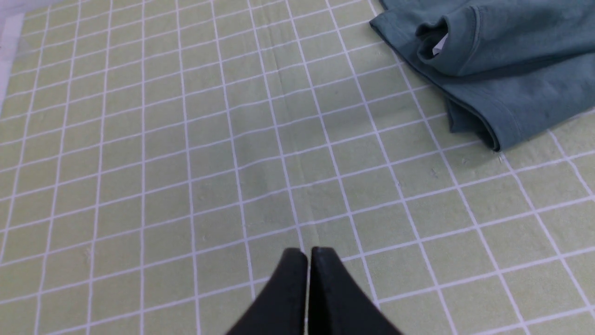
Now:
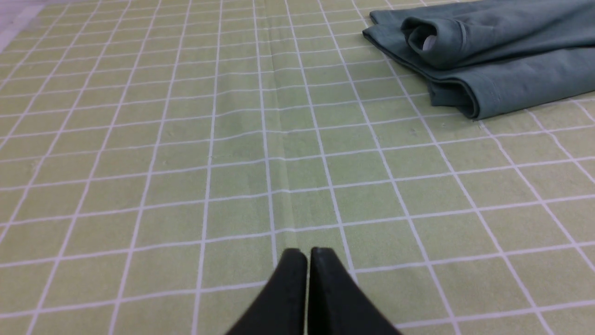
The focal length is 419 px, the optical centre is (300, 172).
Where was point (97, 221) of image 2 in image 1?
[162, 316]
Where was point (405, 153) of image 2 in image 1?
[428, 204]
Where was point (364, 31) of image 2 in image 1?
[372, 23]
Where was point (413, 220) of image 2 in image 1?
[442, 291]
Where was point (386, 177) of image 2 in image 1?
[413, 238]
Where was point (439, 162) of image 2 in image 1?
[462, 213]
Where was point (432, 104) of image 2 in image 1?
[451, 130]
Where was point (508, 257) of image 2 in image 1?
[528, 326]
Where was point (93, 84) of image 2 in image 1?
[110, 135]
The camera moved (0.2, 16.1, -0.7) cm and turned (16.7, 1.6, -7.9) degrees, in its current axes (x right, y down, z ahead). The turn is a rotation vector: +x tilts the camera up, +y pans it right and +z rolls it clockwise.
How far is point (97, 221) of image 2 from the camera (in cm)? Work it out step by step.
Match in image 1: (162, 316)
Lens distortion: small
Corrected for the turn = (162, 316) rotated by (-16.7, -1.6, 7.9) degrees = (95, 448)
Parallax in y = 448 − 221 = 227 px
Pixels from centre = 448 − 172 = 276 px
Depth = (focal length × move down − pixels from centre × move ahead) ÷ parallax = (419 × 16.1 − 276 × (-0.7)) ÷ 227 = (6745.9 − (-193.2)) ÷ 227 = 6939.1 ÷ 227 = 30.6 cm
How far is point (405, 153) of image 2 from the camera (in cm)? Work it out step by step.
Match in image 1: (428, 204)
Lens distortion: small
Corrected for the turn = (428, 204) rotated by (-16.7, -1.6, 7.9) degrees = (410, 351)
Parallax in y = 351 − 153 = 198 px
Pixels from centre = 351 − 172 = 179 px
Depth = (focal length × move down − pixels from centre × move ahead) ÷ parallax = (419 × 16.1 − 179 × (-0.7)) ÷ 198 = (6745.9 − (-125.3)) ÷ 198 = 6871.2 ÷ 198 = 34.7 cm
